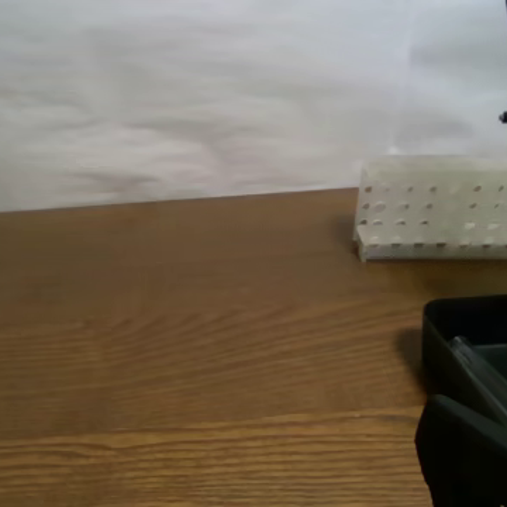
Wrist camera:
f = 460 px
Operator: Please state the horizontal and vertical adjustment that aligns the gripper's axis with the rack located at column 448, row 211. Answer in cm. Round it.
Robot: right 23 centimeters, then down 9 centimeters
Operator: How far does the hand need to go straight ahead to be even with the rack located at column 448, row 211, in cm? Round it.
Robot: approximately 37 centimeters
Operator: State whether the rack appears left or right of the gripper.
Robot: right
